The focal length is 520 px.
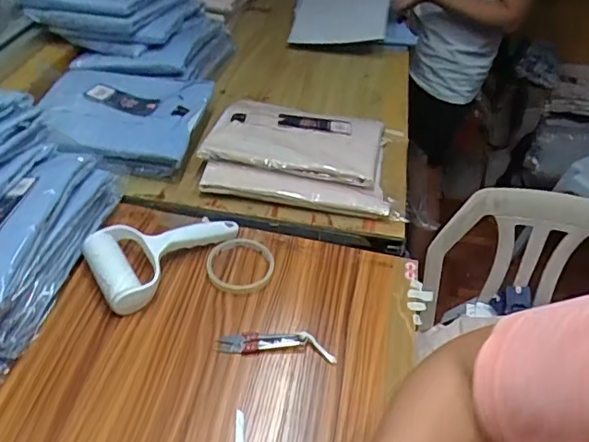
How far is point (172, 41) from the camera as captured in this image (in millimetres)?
936

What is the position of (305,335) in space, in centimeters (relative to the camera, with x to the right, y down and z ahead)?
(1.2, 13.1, 60.3)

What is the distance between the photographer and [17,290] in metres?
0.531

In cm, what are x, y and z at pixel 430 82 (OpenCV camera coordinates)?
(35.8, -36.3, 137.5)

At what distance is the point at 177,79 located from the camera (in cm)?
90.3

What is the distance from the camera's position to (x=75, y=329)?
1.966 ft

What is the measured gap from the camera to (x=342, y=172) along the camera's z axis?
746 millimetres

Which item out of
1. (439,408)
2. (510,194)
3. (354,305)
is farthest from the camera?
(510,194)

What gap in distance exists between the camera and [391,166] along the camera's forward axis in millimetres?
850

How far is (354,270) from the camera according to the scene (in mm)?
687

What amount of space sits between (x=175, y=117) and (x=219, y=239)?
0.226 meters

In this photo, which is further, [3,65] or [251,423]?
[3,65]

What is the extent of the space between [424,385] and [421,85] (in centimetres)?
113.3

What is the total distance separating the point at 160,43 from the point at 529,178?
5.500 feet

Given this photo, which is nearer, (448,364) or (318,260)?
(448,364)

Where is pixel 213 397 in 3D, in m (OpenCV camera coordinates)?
(-0.086, 0.187, 0.557)

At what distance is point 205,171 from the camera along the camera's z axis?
0.761 m

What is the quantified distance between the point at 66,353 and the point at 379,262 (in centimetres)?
40.0

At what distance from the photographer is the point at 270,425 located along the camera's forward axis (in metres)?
0.534

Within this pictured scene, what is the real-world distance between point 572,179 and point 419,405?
1.617 m

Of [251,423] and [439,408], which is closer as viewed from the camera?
[439,408]

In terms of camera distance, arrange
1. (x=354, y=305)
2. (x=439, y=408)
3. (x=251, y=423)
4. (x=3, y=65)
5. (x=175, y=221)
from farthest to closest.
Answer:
(x=3, y=65) > (x=175, y=221) > (x=354, y=305) > (x=251, y=423) > (x=439, y=408)

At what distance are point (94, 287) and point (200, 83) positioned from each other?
0.417 meters
